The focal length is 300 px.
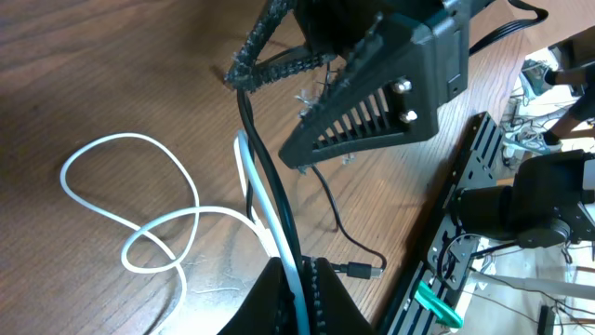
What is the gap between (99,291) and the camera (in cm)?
21.9

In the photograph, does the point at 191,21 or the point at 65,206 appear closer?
the point at 65,206

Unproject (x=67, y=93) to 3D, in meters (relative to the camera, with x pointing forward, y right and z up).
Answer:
(0.231, -0.179, 0.057)

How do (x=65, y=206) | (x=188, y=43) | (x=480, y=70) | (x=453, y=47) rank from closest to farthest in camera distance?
(x=453, y=47) → (x=65, y=206) → (x=188, y=43) → (x=480, y=70)

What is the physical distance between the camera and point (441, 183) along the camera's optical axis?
1.451ft

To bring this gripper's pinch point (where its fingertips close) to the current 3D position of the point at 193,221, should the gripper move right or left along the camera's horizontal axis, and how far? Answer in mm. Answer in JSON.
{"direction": "left", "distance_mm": 91}

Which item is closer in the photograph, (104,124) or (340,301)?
(340,301)

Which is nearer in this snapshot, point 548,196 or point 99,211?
point 99,211

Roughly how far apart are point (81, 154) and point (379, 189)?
0.31m

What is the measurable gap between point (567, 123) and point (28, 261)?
2178mm

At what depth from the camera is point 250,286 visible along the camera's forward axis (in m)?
0.28

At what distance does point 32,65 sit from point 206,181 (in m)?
0.15

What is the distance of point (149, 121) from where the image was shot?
257mm

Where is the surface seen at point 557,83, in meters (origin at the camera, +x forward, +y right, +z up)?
(1.794, 1.545, 0.508)

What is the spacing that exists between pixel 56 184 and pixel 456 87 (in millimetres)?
270

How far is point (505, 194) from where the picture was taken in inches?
13.58

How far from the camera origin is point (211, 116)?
28.6cm

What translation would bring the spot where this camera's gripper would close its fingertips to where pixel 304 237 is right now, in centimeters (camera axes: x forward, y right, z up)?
(21.7, 0.6, -3.8)

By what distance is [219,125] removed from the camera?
0.946ft

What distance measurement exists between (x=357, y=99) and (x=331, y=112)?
0.041 feet

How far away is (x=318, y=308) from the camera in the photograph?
0.07 m

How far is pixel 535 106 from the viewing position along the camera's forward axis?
7.560 ft

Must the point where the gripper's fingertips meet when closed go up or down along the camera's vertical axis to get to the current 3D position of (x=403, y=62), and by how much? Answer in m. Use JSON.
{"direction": "up", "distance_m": 0.075}

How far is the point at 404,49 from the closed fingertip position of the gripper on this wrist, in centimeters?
9.0

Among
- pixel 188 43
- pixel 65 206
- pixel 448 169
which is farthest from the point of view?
pixel 448 169

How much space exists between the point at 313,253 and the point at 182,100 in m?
0.20

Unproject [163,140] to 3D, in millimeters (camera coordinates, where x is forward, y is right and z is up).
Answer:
(260, -118, 24)
